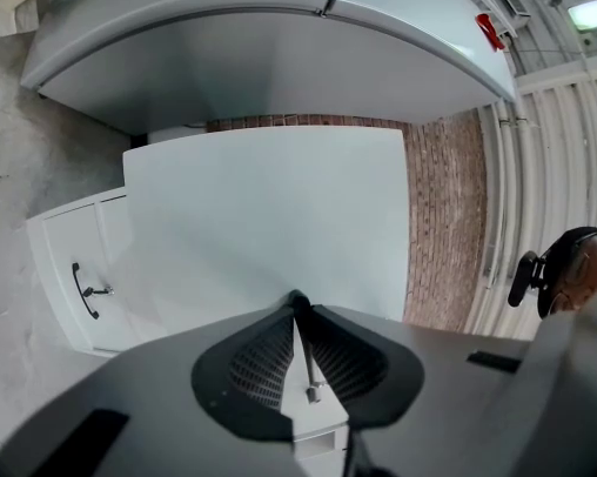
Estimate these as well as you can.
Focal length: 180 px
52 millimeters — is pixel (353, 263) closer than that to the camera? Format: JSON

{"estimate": false}

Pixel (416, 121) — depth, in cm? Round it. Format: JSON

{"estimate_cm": 72}

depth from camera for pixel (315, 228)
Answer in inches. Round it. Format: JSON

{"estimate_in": 5}

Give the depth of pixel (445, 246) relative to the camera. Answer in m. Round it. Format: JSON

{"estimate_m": 1.10}

